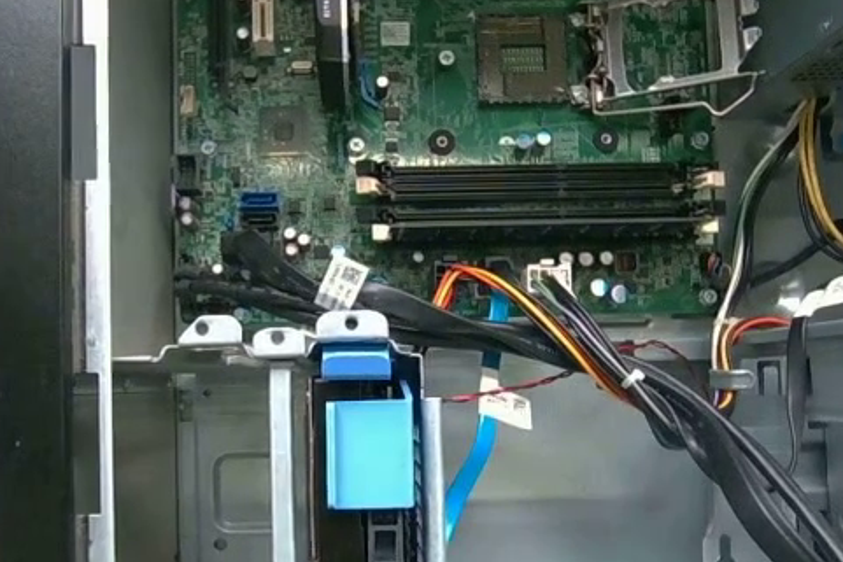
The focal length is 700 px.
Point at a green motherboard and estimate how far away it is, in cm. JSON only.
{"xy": [505, 100], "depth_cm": 31.3}
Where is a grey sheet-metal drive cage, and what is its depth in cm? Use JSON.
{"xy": [226, 505], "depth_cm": 31.9}
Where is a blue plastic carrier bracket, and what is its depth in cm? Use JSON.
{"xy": [368, 447], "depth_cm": 16.7}
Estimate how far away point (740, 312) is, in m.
0.318
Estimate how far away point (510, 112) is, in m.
0.315
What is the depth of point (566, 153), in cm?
31.4
